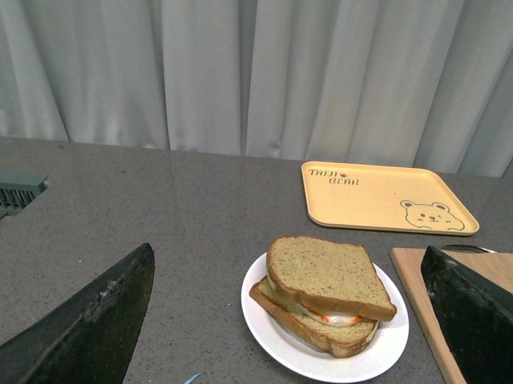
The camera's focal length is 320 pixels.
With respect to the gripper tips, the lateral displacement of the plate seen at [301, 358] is 4 cm to the right.
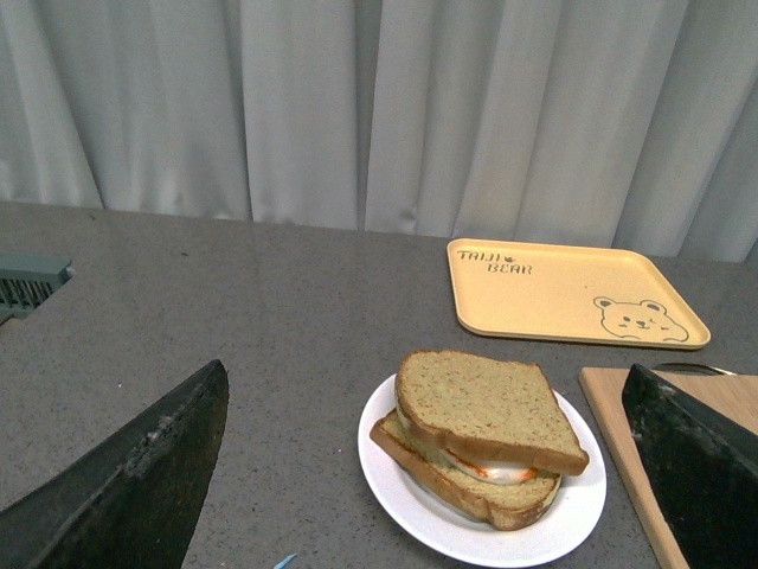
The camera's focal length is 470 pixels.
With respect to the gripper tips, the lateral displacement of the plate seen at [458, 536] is 5 cm to the right.
